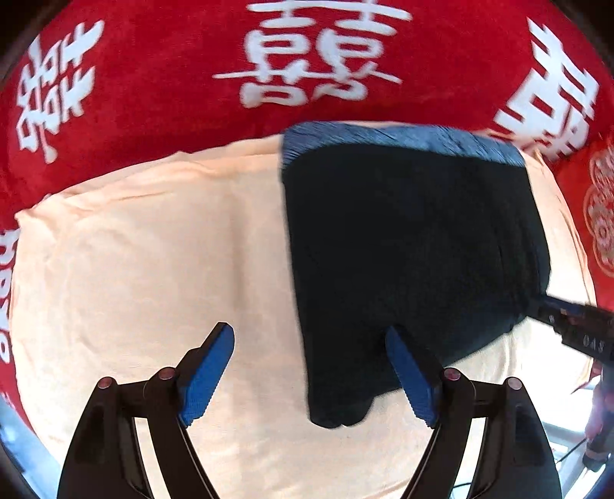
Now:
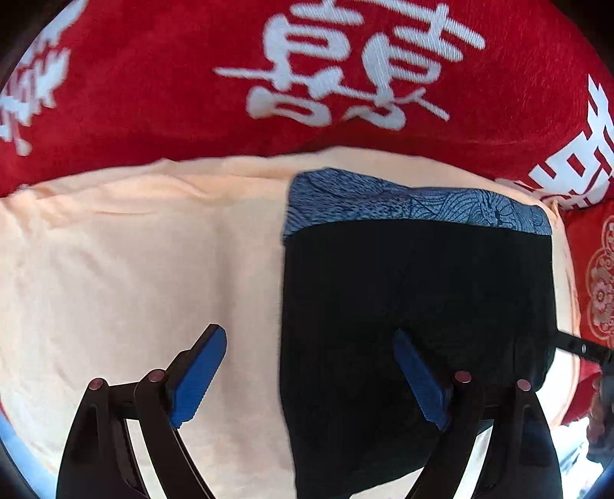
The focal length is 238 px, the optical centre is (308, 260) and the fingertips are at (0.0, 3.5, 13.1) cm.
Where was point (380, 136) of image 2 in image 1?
[350, 107]
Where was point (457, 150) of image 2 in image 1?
[420, 110]
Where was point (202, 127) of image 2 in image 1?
[207, 120]
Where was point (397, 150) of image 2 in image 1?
[369, 118]
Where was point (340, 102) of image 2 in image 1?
[309, 83]
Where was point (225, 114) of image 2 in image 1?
[225, 107]
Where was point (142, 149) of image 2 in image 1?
[160, 145]
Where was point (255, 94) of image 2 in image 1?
[246, 89]
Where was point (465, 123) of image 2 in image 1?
[416, 82]
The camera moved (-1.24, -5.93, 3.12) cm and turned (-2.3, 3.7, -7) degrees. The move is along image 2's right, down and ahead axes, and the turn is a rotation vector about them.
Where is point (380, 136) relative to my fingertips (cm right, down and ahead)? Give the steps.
In image 1: (350, 107)
Lens distortion: too large to triangulate
Depth ≈ 18.3 cm
Right of the camera ≈ 6.4 cm
Down from the camera ≈ -10.9 cm
Offset = (right, down, depth) − fingertips = (6.4, -10.9, 18.3) − (0.0, 3.5, 13.1) = (6.4, -14.4, 5.2) cm
Would closing now pinch that exact spot? no
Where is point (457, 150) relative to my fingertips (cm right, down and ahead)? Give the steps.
In image 1: (420, 110)
Lens distortion: significant, but it mostly cancels in the depth
With the camera's turn undone = (420, 110) rotated by (2.3, -3.7, 7) degrees = (422, 115)
Parallax in x = 422 − 457 = -35 px
Pixels from centre = 422 − 308 = 114 px
Depth = (focal length × move right − pixels from centre × move ahead) / parallax = (238 × (-1.24) − 114 × 3.12) / (-35) = (-295.12 − 355.68) / (-35) = -650.8 / (-35) = 18.6 cm
Right of the camera ≈ 14.9 cm
Down from the camera ≈ -11.0 cm
Offset = (right, down, depth) − fingertips = (14.9, -11.0, 18.6) − (0.0, 3.5, 13.1) = (14.9, -14.5, 5.5) cm
Would closing now pinch that exact spot? no
